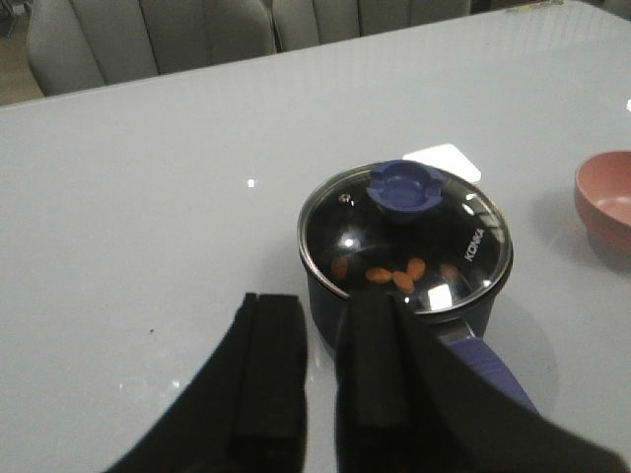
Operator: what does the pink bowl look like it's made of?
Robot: It looks like plastic.
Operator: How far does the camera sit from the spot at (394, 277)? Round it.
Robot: 14 in
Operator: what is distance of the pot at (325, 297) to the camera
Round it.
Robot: 15 in
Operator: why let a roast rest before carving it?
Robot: Resting lets the juices settle back into the meat so fewer run out when you cut it.
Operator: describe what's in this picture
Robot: A gripper is over a pale tabletop with a dark lidded Konka pot with a blue knob and handle, part of a pink bowl at the right, and grey padded chairs behind.
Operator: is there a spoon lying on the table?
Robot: No, there's no spoon in view.
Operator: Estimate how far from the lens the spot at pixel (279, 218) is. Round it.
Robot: 22 in
